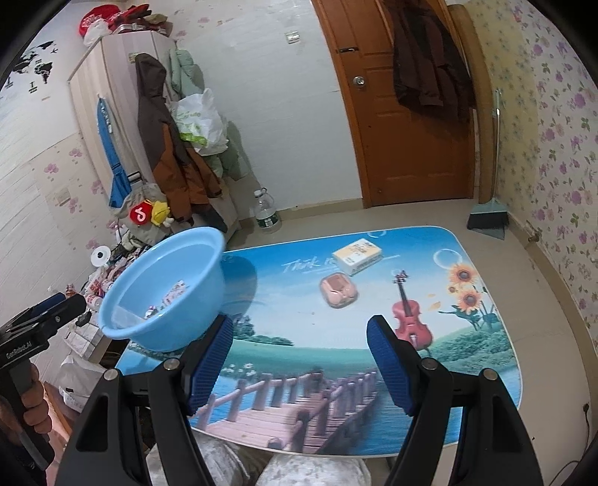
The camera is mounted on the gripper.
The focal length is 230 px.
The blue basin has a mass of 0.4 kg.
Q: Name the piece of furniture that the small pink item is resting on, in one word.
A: Table
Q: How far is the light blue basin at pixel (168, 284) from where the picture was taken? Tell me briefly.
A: About 40 centimetres.
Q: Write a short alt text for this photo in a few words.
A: Gripper over a picture-printed table with a blue basin
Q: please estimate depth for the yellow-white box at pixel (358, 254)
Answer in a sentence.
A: The yellow-white box at pixel (358, 254) sits about 33 centimetres away.
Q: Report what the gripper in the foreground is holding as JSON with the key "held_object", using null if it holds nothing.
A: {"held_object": null}
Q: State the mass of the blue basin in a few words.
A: 0.4 kg
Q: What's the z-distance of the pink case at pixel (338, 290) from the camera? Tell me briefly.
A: 28 centimetres or so.
